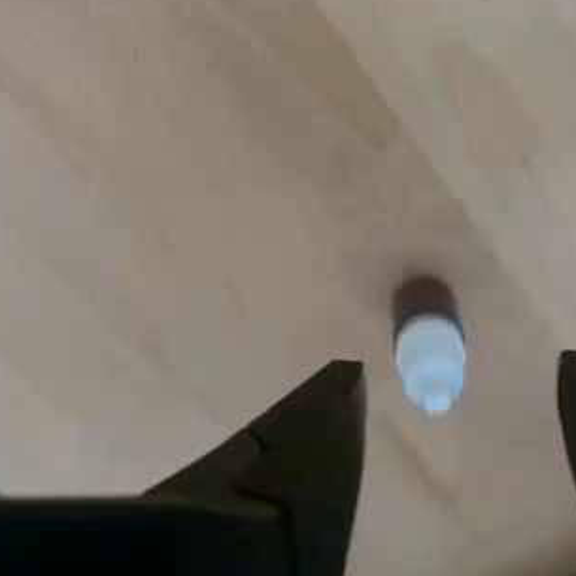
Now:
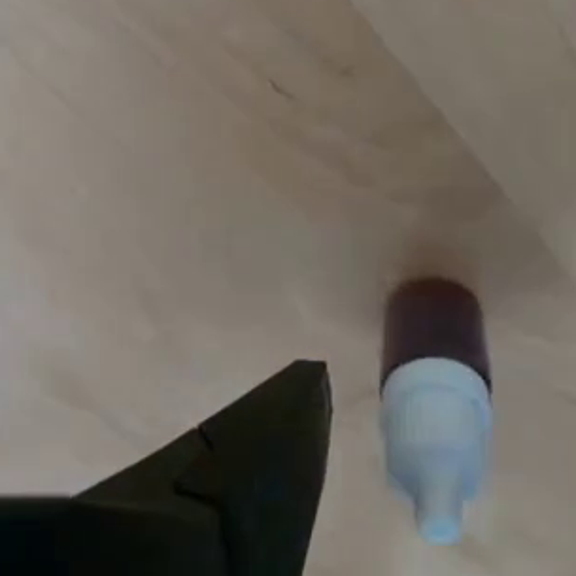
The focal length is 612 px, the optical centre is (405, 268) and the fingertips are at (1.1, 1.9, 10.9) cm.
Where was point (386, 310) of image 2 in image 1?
[393, 299]
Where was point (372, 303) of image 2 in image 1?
[384, 294]
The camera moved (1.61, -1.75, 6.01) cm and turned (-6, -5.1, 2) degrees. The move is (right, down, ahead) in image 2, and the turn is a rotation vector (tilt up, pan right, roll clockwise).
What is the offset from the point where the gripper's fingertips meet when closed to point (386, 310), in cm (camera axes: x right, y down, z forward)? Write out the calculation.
In image 1: (393, 299)
Lens distortion: small
Corrected for the turn = (393, 299) rotated by (6, 5.1, -2) degrees = (448, 234)
Shift in y = 234 − 310 = -76 px
Pixels from centre = 234 − 268 = -34 px
Depth = (focal length × move down − pixels from centre × move ahead) ÷ shift = (612 × (-1.75) − (-34) × 6.01) ÷ (-76) = (-1071 − (-204.34)) ÷ (-76) = -866.66 ÷ (-76) = 11.4 cm
Right of the camera = (x − centre x) × depth ÷ focal length = (386 − 405) × 11.4 ÷ 612 = -0.4 cm
Down from the camera = (y − centre y) × depth ÷ focal length = (310 − 268) × 11.4 ÷ 612 = 0.8 cm
Offset = (right, down, depth) − fingertips = (-0.4, 0.8, 11.4) − (1.1, 1.9, 10.9) = (-1.5, -1.1, 0.5) cm
Between the fingers? maybe
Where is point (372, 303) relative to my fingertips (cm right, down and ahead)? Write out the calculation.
In image 1: (384, 294)
Lens distortion: small
Corrected for the turn = (384, 294) rotated by (6, 5.1, -2) degrees = (438, 230)
Shift in y = 230 − 303 = -73 px
Pixels from centre = 230 − 268 = -38 px
Depth = (focal length × move down − pixels from centre × move ahead) ÷ shift = (612 × (-1.75) − (-38) × 6.01) ÷ (-73) = (-1071 − (-228.38)) ÷ (-73) = -842.62 ÷ (-73) = 11.5 cm
Right of the camera = (x − centre x) × depth ÷ focal length = (372 − 405) × 11.5 ÷ 612 = -0.6 cm
Down from the camera = (y − centre y) × depth ÷ focal length = (303 − 268) × 11.5 ÷ 612 = 0.7 cm
Offset = (right, down, depth) − fingertips = (-0.6, 0.7, 11.5) − (1.1, 1.9, 10.9) = (-1.7, -1.2, 0.6) cm
Between the fingers? maybe
